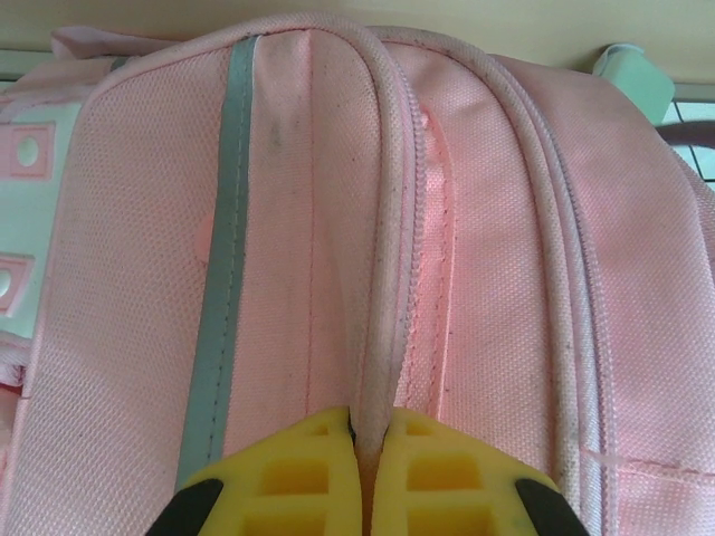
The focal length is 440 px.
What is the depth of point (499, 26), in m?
0.40
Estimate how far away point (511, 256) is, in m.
0.12
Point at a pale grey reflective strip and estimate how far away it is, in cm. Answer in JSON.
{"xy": [207, 410], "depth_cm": 12.1}
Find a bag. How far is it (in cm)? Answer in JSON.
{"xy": [445, 189], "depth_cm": 12.5}
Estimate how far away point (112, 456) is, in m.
0.13
